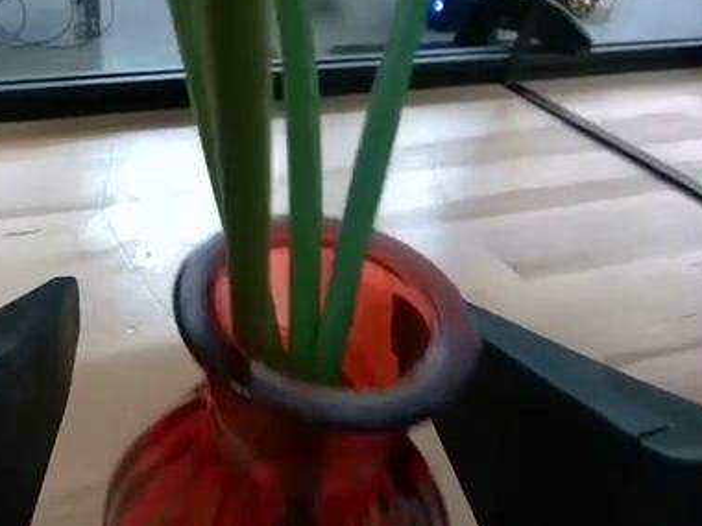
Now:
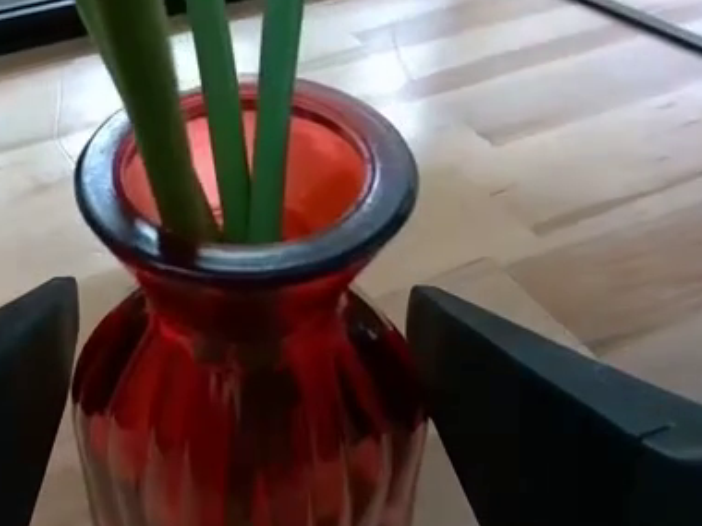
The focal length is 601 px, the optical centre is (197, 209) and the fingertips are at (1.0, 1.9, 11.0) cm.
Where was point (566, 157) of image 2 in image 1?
[592, 302]
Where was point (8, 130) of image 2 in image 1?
[54, 192]
